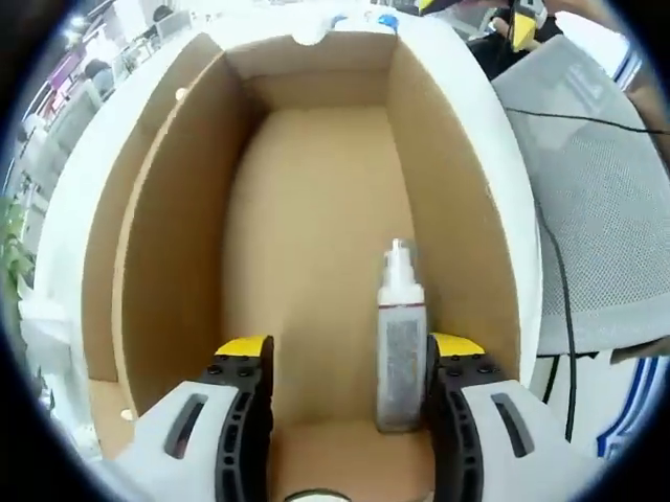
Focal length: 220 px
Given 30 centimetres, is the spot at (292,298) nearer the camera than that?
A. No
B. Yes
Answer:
B
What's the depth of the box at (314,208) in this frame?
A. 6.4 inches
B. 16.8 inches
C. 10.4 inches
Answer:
A
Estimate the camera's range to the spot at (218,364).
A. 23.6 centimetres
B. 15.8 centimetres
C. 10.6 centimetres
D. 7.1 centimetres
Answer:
D
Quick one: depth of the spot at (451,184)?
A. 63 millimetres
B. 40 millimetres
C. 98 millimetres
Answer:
C
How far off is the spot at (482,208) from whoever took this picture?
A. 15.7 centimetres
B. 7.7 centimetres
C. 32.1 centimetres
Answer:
B
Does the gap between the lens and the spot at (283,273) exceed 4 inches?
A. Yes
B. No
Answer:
A
